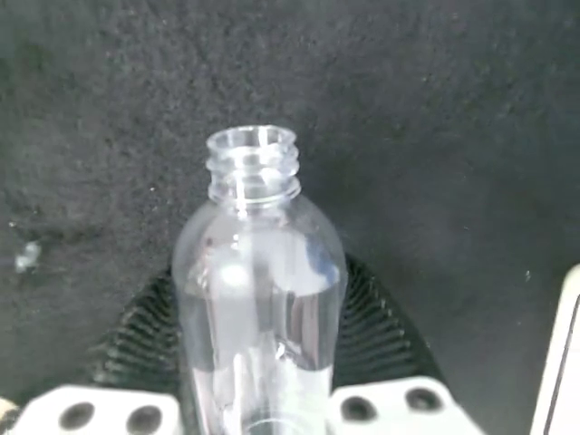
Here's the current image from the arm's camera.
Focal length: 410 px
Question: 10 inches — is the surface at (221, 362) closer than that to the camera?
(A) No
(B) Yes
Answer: (B) Yes

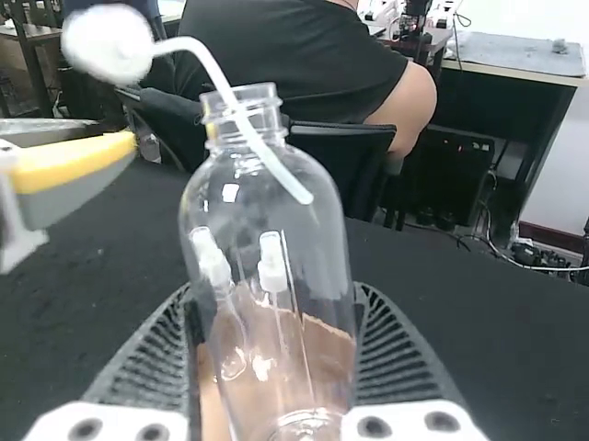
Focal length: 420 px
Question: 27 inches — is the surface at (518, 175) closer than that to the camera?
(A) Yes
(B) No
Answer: (B) No

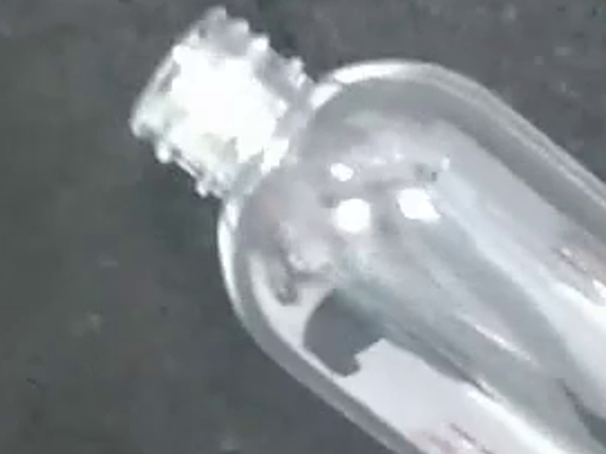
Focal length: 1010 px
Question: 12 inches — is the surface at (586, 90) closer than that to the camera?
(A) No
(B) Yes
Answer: (B) Yes

